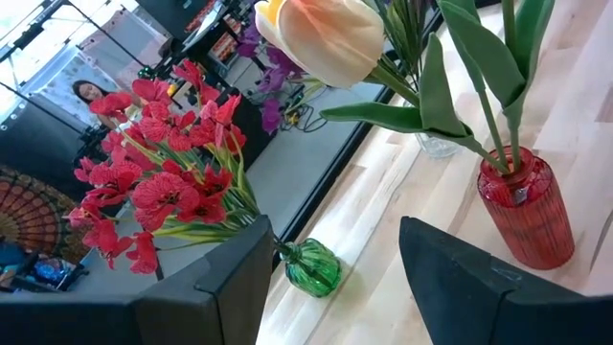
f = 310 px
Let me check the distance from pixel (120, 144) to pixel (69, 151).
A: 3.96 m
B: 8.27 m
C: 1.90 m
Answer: A
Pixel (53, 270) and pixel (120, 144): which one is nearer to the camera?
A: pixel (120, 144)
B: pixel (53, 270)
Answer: A
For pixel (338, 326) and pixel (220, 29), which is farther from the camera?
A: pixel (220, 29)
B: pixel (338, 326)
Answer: A
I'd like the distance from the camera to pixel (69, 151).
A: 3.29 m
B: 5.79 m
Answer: A
